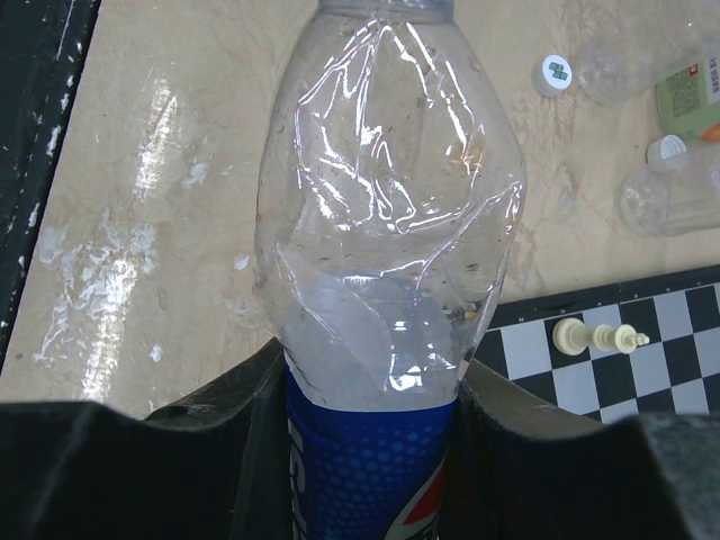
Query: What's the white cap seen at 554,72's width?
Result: 0.033 m
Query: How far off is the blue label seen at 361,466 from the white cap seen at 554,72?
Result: 0.359 m
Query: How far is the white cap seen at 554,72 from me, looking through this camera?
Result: 0.346 m
